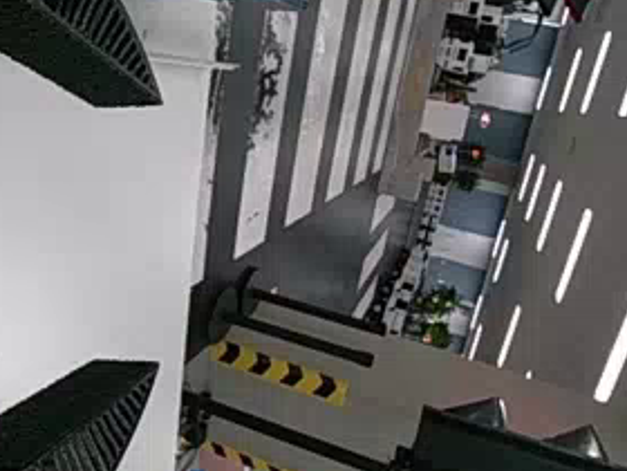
| larger camera distance the spot at pixel [547, 160] or the spot at pixel [619, 124] | the spot at pixel [547, 160] |
| the spot at pixel [162, 128] depth value | 1.9ft |
| deeper of the spot at pixel [471, 377] and the spot at pixel [612, 45] | the spot at pixel [612, 45] |
| sensor-to-spot at pixel [269, 232] distance | 10.4ft |
| camera-to-spot at pixel [34, 330] distance | 1.5ft |
| the spot at pixel [34, 330] to the spot at pixel [619, 124] dist | 21.5ft |
| Euclidean the spot at pixel [612, 45]–the spot at pixel [269, 232] | 21.5ft |
| estimated 3D distance, the spot at pixel [162, 128] to the spot at pixel [471, 377] | 8.9ft |
